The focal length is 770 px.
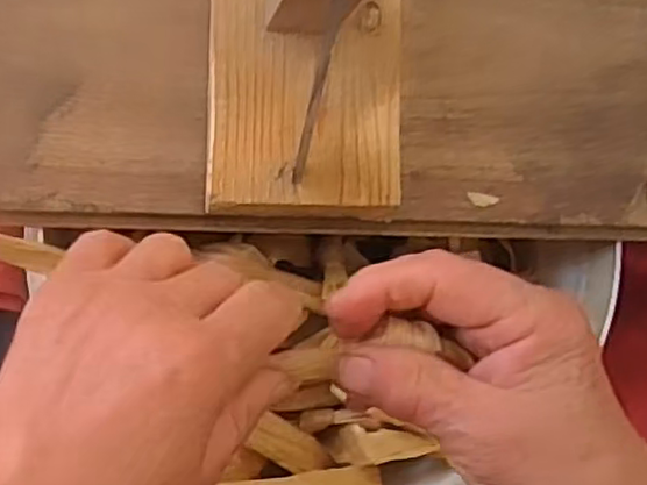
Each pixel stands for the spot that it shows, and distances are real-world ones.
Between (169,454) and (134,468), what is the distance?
0.44 inches

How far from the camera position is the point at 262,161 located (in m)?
0.360

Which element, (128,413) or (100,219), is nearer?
(128,413)

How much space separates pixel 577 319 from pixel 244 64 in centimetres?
18.9

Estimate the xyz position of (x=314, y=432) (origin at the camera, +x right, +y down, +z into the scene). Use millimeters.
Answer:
(-5, 111, 445)

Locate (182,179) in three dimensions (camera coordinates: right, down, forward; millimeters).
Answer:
(-69, -30, 370)

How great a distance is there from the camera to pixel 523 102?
42.1 cm

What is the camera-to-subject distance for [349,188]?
1.207 ft

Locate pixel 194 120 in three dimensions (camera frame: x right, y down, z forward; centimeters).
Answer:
(-6.3, -5.9, 37.5)

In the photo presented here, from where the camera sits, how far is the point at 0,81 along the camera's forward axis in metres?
0.356

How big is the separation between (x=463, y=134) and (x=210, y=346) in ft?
0.743

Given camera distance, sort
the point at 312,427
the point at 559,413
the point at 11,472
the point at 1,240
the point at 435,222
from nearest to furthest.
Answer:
1. the point at 11,472
2. the point at 559,413
3. the point at 1,240
4. the point at 435,222
5. the point at 312,427

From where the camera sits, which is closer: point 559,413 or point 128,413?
point 128,413

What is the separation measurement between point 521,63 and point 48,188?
0.247 meters

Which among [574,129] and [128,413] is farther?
[574,129]

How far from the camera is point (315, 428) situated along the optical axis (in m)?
0.445

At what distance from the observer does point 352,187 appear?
1.208 feet

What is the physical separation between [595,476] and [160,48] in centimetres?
26.7

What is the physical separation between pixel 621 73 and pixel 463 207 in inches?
4.42

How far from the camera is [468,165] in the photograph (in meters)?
0.413

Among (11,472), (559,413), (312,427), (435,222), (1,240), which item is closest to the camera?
(11,472)

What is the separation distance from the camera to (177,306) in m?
0.240

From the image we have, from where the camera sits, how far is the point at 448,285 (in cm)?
26.8
